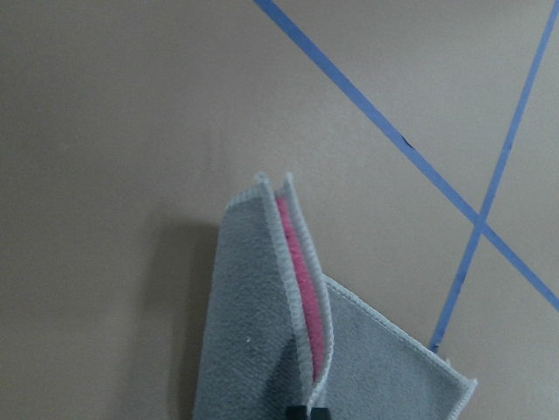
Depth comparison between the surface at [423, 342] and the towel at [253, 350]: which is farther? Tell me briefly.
The surface at [423, 342].

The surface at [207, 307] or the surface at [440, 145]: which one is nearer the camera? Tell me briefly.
That's the surface at [207, 307].

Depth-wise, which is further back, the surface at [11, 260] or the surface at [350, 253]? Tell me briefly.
I think the surface at [350, 253].

